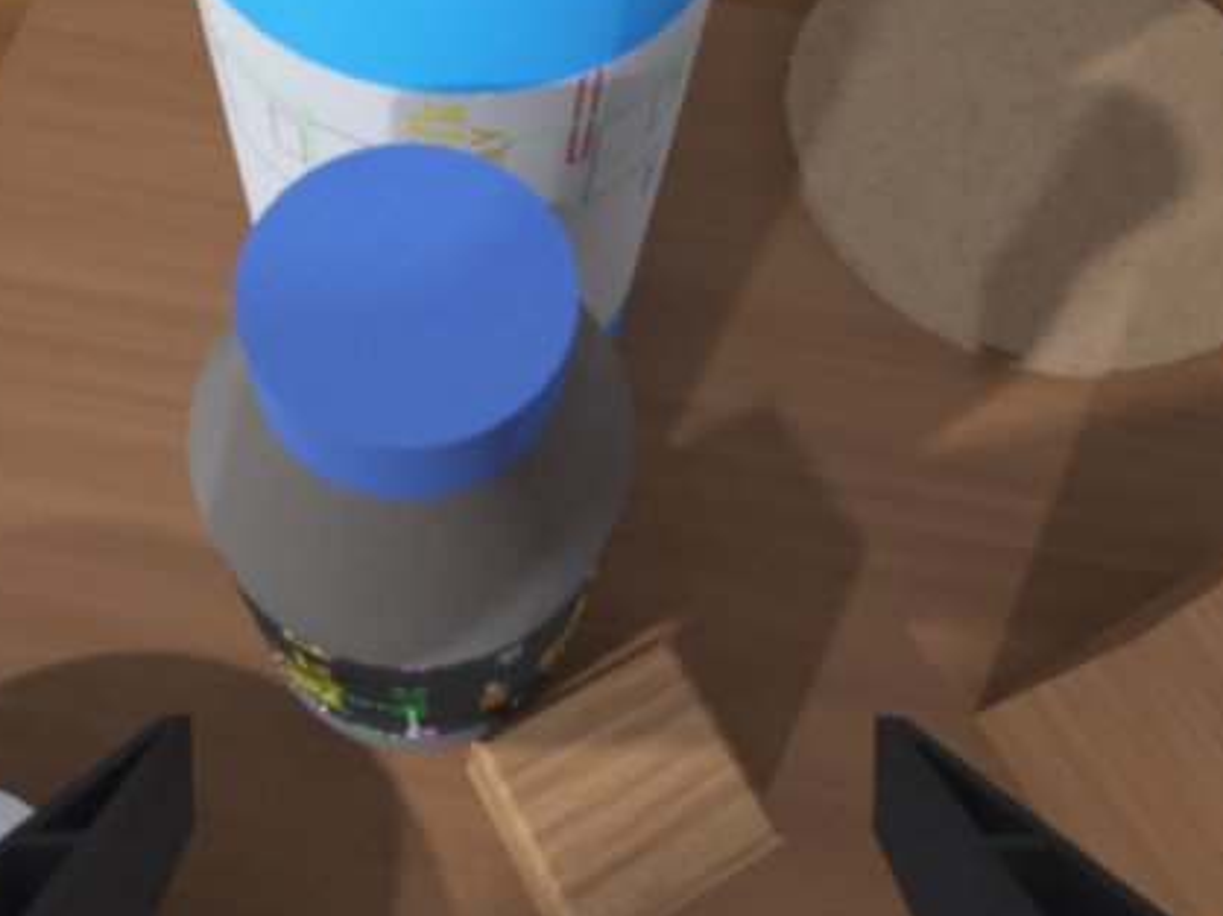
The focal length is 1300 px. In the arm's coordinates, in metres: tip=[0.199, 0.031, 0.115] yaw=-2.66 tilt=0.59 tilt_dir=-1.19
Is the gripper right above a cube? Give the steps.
Cube: pixel (621, 800)
Where the gripper would land: (522, 792)
Error right in the image ≈ 0.012 m
Error up in the image ≈ -0.001 m
Image right, in the arm's axes = (cos(yaw), sin(yaw)) = (cos(-2.66), sin(-2.66)) = (-0.886, -0.463)
Image up, in the arm's axes = (-sin(yaw), cos(yaw)) = (0.463, -0.886)
Move = error right × image right + error up × image up = 0.012 × (-0.886, -0.463) + (-0.001) × (0.463, -0.886) = (-0.011, -0.005) m
New position = tip + move = (0.199, 0.031) + (-0.011, -0.005) = (0.188, 0.026) m
Distance to move = √((-0.011)² + (-0.005)²) = 0.012 m
Lined up (within 0.02 m)? 0.012 < 0.02, so yes
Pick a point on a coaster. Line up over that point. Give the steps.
Coaster: pixel (1048, 153)
Where the gripper would land: (522, 792)
Error right in the image ≈ 0.101 m
Error up in the image ≈ 0.118 m
Image right, in the arm's axes = (cos(yaw), sin(yaw)) = (cos(-2.66), sin(-2.66)) = (-0.886, -0.463)
Image up, in the arm's axes = (-sin(yaw), cos(yaw)) = (0.463, -0.886)
Move = error right × image right + error up × image up = 0.101 × (-0.886, -0.463) + 0.118 × (0.463, -0.886) = (-0.035, -0.151) m
New position = tip + move = (0.199, 0.031) + (-0.035, -0.151) = (0.164, -0.120) m
Distance to move = √((-0.035)² + (-0.151)²) = 0.155 m
Lined up to begin with (within 0.02 m)? 0.155 ≥ 0.02, so no
